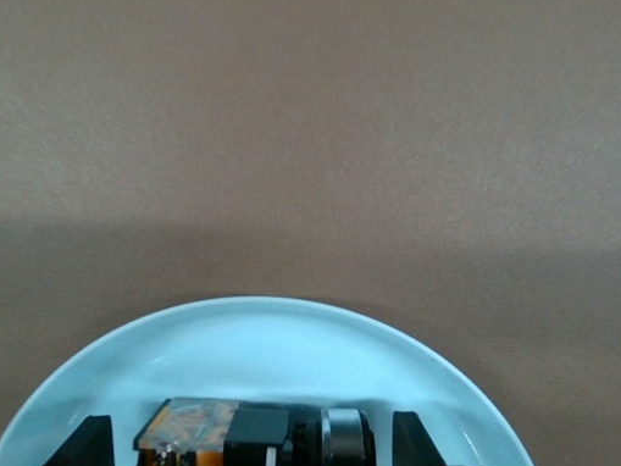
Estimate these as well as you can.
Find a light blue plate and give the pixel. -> x=258, y=337
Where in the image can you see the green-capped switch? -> no green-capped switch in view
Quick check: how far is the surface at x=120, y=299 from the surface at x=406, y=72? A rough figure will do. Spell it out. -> twelve centimetres
